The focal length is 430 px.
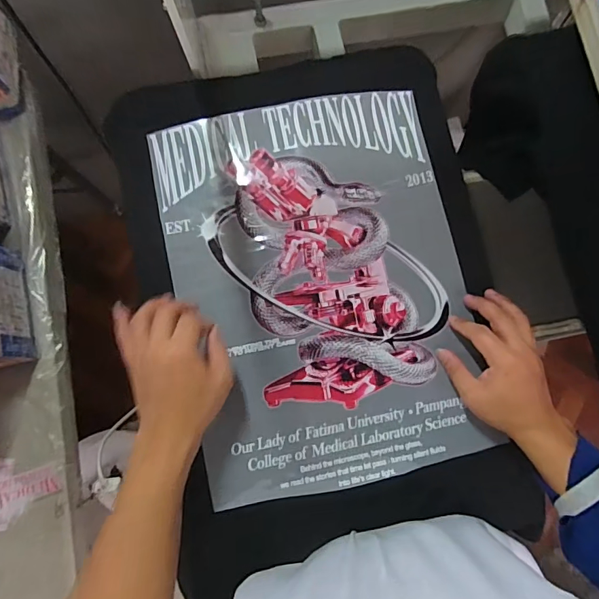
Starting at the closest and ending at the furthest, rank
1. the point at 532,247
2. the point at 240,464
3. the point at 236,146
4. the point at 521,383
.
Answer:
the point at 521,383
the point at 240,464
the point at 236,146
the point at 532,247

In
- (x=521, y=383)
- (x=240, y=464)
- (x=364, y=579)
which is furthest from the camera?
(x=240, y=464)

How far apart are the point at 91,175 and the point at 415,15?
2.567ft

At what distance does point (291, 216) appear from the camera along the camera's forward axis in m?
0.52

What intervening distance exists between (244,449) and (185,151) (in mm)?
355

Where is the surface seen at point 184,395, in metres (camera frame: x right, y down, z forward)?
(-0.103, 0.088, 0.403)

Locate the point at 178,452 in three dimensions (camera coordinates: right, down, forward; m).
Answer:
(-0.107, 0.138, 0.398)

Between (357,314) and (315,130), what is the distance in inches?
9.15

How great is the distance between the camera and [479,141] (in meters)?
0.67

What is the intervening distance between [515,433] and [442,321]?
0.458 ft

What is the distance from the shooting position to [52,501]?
1.969 feet

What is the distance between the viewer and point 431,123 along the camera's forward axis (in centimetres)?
53.4

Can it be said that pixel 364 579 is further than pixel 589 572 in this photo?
No

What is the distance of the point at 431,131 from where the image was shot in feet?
1.74

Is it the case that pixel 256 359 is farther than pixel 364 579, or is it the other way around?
pixel 256 359

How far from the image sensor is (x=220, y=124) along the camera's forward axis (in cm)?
53.9

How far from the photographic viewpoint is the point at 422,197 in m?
0.52

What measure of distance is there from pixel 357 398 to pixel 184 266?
0.813 feet

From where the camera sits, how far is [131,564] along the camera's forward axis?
360 mm

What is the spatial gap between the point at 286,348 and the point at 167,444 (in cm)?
15.9

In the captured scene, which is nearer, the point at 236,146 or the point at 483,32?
the point at 236,146

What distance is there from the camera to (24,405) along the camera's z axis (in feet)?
2.05

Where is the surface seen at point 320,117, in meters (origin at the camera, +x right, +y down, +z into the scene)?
(0.029, -0.224, 0.536)
